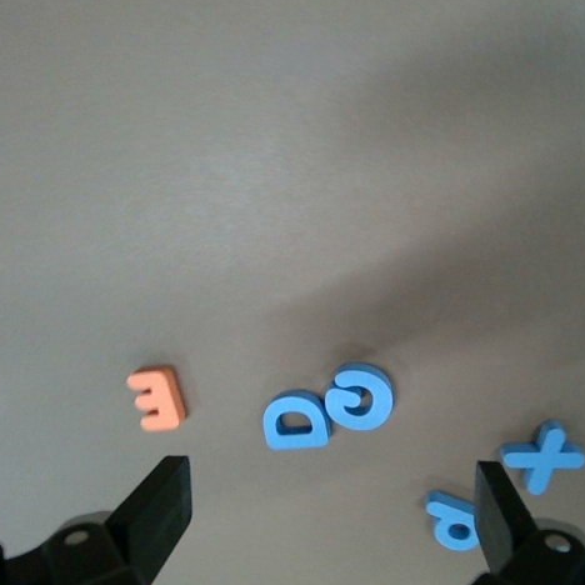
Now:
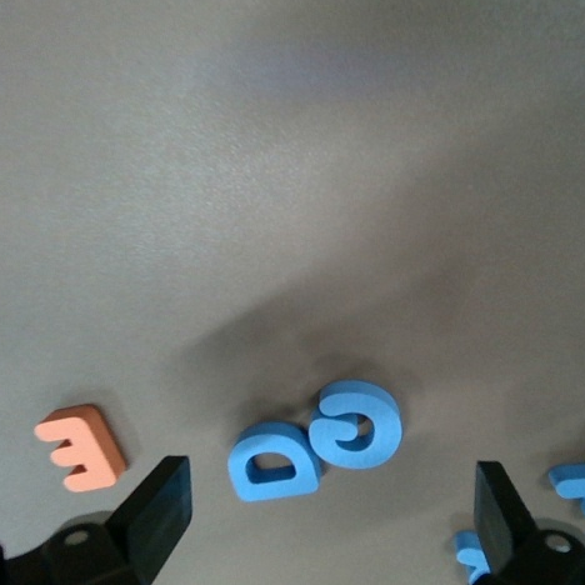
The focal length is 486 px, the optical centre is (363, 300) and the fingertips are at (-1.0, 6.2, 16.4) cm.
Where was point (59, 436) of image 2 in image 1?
[143, 386]
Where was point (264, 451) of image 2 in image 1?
[290, 410]
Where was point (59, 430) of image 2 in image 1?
[144, 381]
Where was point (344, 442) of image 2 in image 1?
[350, 408]
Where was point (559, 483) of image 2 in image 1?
[506, 454]
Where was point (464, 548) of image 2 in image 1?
[433, 501]
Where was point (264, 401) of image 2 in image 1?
[295, 372]
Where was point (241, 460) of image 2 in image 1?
[273, 416]
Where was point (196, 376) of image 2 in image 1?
[247, 350]
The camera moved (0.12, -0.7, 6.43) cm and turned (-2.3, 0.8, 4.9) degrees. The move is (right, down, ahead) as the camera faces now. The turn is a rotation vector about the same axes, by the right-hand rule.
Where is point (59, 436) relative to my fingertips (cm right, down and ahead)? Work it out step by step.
Same point in image 1: (143, 386)
Lens distortion: small
With the camera's turn undone = (143, 386) rotated by (2.3, -0.8, -4.9) degrees = (144, 385)
Parallax in x = 144 − 59 = 85 px
Pixels from centre = 144 − 363 = -219 px
Depth = (focal length × move right − pixels from centre × move ahead) / parallax = (486 × 0.12 − (-219) × 6.43) / 85 = (58.32 − (-1408.17)) / 85 = 1466.49 / 85 = 17.3 cm
Right of the camera ≈ -11.0 cm
Down from the camera ≈ 4.9 cm
Offset = (right, down, depth) − fingertips = (-11.0, 4.9, 17.3) − (-1.0, 6.2, 16.4) = (-10.0, -1.3, 0.9) cm
Is that point where the fingertips would close? no
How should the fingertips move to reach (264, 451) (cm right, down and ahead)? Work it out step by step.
Same point in image 1: (290, 410)
Lens distortion: small
With the camera's turn undone = (290, 410) rotated by (2.3, -0.8, -4.9) degrees = (292, 396)
Parallax in y = 396 − 451 = -55 px
Pixels from centre = 396 − 300 = 96 px
Depth = (focal length × move down − pixels from centre × move ahead) / parallax = (486 × (-0.7) − 96 × 6.43) / (-55) = (-340.2 − 617.28) / (-55) = -957.48 / (-55) = 17.4 cm
Right of the camera = (x − centre x) × depth / focal length = (264 − 363) × 17.4 / 486 = -3.5 cm
Down from the camera = (y − centre y) × depth / focal length = (451 − 300) × 17.4 / 486 = 5.4 cm
Offset = (right, down, depth) − fingertips = (-3.5, 5.4, 17.4) − (-1.0, 6.2, 16.4) = (-2.5, -0.8, 1.0) cm
Is that point where the fingertips would close? maybe
